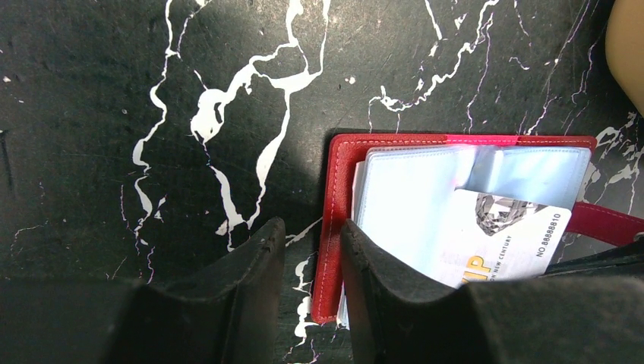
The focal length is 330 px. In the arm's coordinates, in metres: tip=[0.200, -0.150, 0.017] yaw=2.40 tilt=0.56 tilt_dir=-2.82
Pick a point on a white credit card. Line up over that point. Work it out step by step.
White credit card: at (500, 231)
Going straight down, the gripper lands at: (308, 219)
Error right in the picture ≈ 0.092 m
Error up in the picture ≈ -0.009 m
Picture right, in the arm's axes = (cos(yaw), sin(yaw)) = (cos(2.40), sin(2.40)) = (-0.737, 0.675)
Picture up, in the arm's axes = (-sin(yaw), cos(yaw)) = (-0.675, -0.737)
Move = error right × picture right + error up × picture up = 0.092 × (-0.737, 0.675) + (-0.009) × (-0.675, -0.737) = (-0.062, 0.069) m
Target = tip + move = (0.200, -0.150) + (-0.062, 0.069) = (0.138, -0.081) m
Distance to move = √((-0.062)² + 0.069²) = 0.093 m
Lined up already (within 0.02 m)? 0.093 ≥ 0.02, so no
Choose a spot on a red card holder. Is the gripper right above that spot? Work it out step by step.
Red card holder: at (349, 148)
Going straight down, the gripper lands at: (308, 219)
Error right in the picture ≈ 0.018 m
Error up in the picture ≈ 0.034 m
Picture right, in the arm's axes = (cos(yaw), sin(yaw)) = (cos(2.40), sin(2.40)) = (-0.737, 0.675)
Picture up, in the arm's axes = (-sin(yaw), cos(yaw)) = (-0.675, -0.737)
Move = error right × picture right + error up × picture up = 0.018 × (-0.737, 0.675) + 0.034 × (-0.675, -0.737) = (-0.036, -0.013) m
Target = tip + move = (0.200, -0.150) + (-0.036, -0.013) = (0.164, -0.163) m
Distance to move = √((-0.036)² + (-0.013)²) = 0.038 m
Lined up (within 0.02 m)? 0.038 ≥ 0.02, so no
